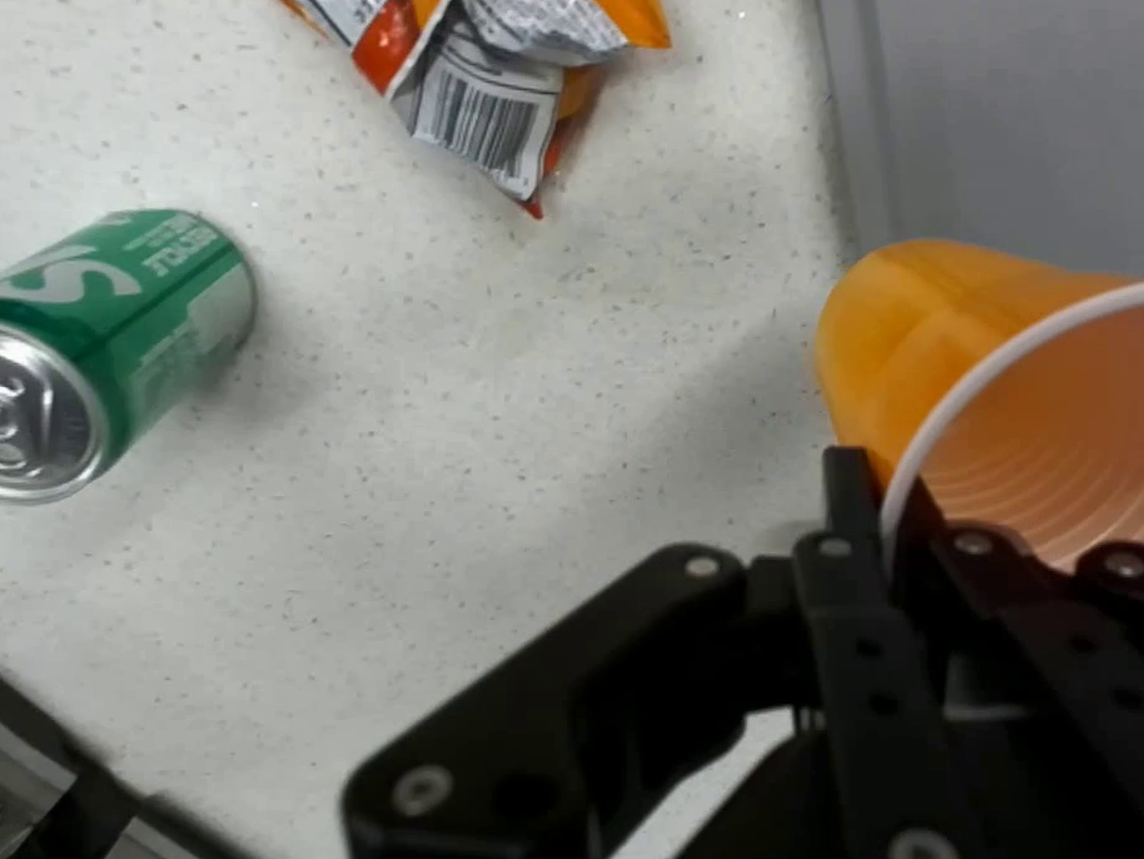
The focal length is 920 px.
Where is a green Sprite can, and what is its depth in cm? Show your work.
Pixel: (39, 367)
Edge pixels: (24, 261), (124, 453)
Size in pixels = √((124 − 24)² + (453 − 261)²) = 216 px
Actual size ≈ 5.7 cm
Distance from the camera = focal length × actual size / size in pixels = 920 × 5.7 / 216 = 24.3 cm
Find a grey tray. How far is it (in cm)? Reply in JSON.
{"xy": [1113, 120], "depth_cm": 30.7}
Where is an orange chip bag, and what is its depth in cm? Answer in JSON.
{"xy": [478, 45], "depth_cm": 25.0}
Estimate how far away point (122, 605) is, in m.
0.382
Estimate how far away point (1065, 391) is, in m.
0.221
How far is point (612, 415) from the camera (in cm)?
35.2
